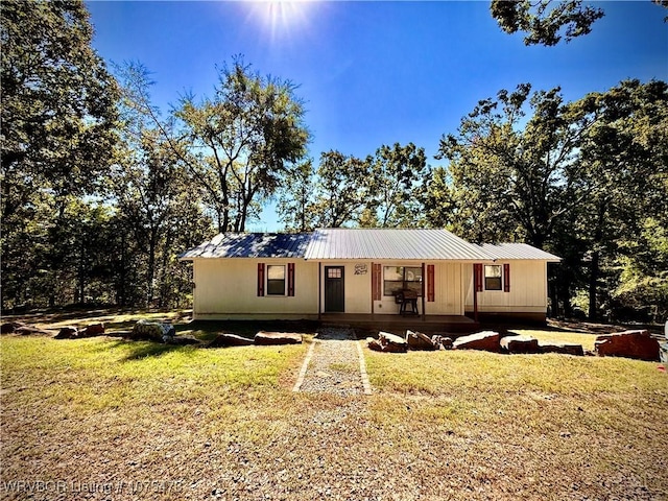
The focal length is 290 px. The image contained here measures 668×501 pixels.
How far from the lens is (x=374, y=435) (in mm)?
3361

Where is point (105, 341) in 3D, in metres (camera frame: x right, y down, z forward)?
(-5.75, 2.30, 7.25)

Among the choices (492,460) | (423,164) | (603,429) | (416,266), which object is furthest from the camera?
(423,164)

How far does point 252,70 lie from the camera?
1505cm

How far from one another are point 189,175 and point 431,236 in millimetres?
15028

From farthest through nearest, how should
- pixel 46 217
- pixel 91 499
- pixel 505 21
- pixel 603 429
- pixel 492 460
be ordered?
pixel 46 217 > pixel 505 21 > pixel 603 429 > pixel 492 460 > pixel 91 499

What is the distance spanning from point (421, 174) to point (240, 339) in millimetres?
20019

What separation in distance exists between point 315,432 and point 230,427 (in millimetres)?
1045

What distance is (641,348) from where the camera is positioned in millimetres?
6695

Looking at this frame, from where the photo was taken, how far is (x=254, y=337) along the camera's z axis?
811 centimetres

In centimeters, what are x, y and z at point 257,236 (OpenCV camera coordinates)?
(-343, -63, 1287)

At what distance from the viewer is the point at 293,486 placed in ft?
8.58

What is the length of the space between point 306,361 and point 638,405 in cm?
536

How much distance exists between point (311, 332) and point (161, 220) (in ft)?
49.7

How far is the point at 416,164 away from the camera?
74.6ft

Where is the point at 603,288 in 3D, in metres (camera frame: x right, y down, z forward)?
(18.38, 2.59, 19.58)

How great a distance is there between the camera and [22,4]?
8195mm

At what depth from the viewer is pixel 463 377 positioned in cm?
516

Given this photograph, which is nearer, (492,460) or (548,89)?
(492,460)

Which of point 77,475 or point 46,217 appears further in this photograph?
point 46,217

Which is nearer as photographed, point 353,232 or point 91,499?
point 91,499

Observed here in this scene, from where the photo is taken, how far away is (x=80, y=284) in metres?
17.1

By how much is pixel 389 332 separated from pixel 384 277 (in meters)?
2.33
